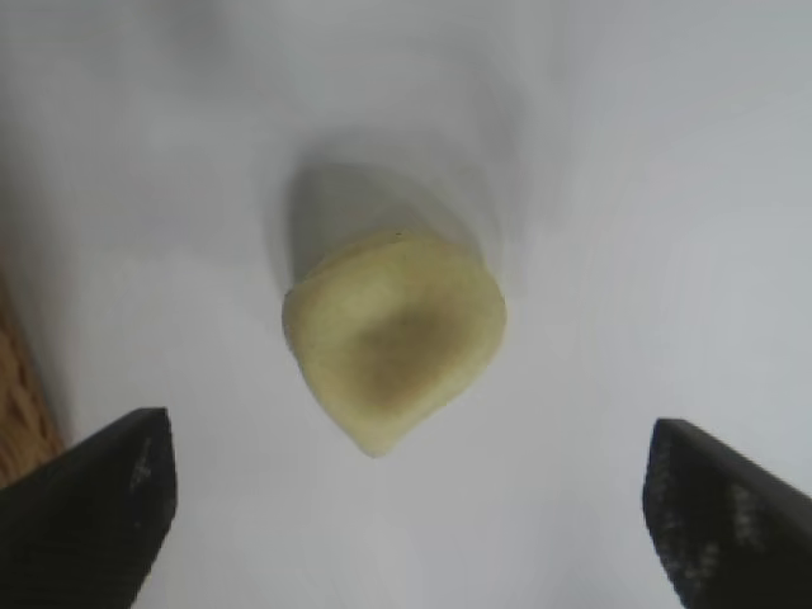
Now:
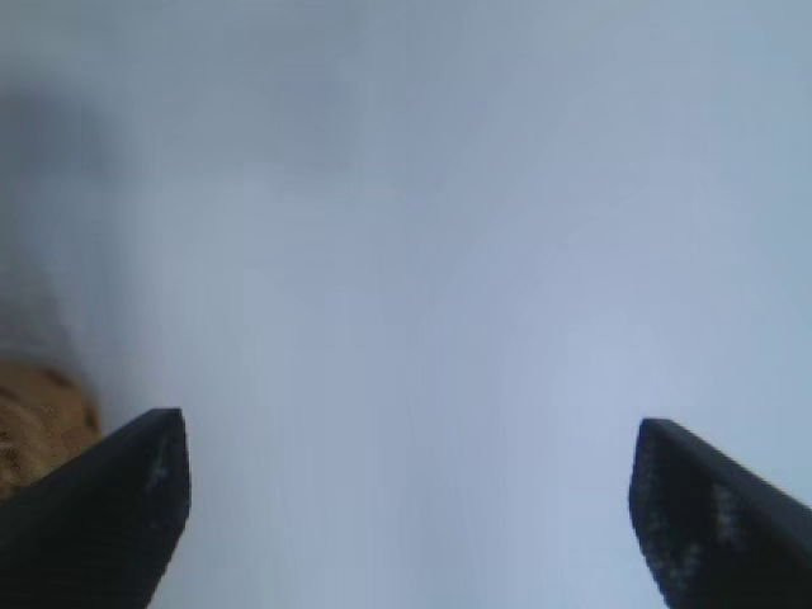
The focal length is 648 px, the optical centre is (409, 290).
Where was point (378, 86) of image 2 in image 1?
out of view
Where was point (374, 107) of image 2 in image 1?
out of view
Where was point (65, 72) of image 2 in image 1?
out of view
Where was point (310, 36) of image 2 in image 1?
out of view
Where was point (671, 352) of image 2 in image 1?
out of view
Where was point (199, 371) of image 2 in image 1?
[116, 121]
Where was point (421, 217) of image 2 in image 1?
out of view
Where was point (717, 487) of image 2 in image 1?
on the gripper
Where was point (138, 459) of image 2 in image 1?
on the gripper
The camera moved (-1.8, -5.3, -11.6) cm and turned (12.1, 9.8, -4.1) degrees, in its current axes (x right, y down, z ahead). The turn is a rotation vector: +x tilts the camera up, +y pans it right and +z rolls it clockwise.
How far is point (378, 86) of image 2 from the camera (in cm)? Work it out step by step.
Same point in image 1: out of view, so can't triangulate
Depth ≈ 28.3 cm
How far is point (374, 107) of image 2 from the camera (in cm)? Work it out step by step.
Same point in image 1: out of view, so can't triangulate
Depth ≈ 28.4 cm
